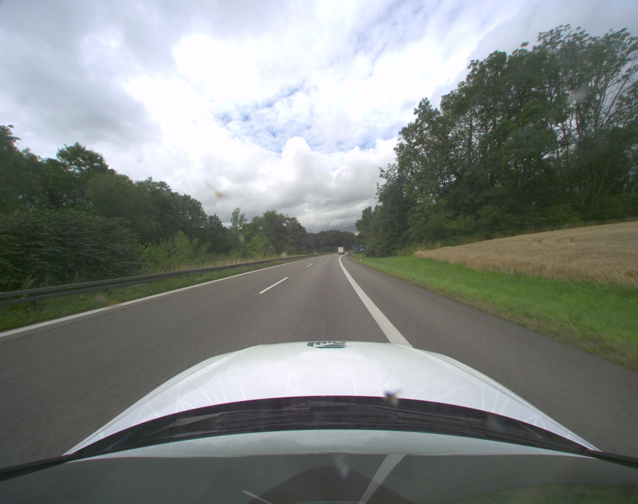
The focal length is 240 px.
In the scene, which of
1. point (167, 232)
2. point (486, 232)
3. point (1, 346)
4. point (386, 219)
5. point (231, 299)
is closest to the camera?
point (1, 346)

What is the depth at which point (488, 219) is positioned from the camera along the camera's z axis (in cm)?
2725

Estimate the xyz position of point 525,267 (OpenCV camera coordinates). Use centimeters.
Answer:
(895, 73, 1058)

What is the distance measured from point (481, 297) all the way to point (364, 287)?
4.33 metres

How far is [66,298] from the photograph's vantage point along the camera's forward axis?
7.03 m

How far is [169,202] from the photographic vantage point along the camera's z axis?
55.9 m

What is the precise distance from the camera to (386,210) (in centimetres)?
3673

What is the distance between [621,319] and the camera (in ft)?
14.9

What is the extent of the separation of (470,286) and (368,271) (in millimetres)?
9880

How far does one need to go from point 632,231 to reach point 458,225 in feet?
45.0

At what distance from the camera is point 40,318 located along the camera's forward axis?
569 centimetres

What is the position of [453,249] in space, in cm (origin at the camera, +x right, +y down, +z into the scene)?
(1196, -12, 2204)

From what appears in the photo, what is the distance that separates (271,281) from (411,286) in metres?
7.03

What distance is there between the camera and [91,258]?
938cm

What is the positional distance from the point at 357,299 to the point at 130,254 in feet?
37.5

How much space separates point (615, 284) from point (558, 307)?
3750 millimetres

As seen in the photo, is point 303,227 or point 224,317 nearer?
point 224,317

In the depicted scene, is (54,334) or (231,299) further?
(231,299)

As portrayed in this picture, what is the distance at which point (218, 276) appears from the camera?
14.9m

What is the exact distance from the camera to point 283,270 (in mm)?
20309

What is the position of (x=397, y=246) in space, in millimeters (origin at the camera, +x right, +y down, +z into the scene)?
(11123, -659, 36059)

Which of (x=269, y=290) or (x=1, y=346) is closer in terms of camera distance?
(x=1, y=346)

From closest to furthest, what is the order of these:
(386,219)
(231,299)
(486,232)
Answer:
1. (231,299)
2. (486,232)
3. (386,219)
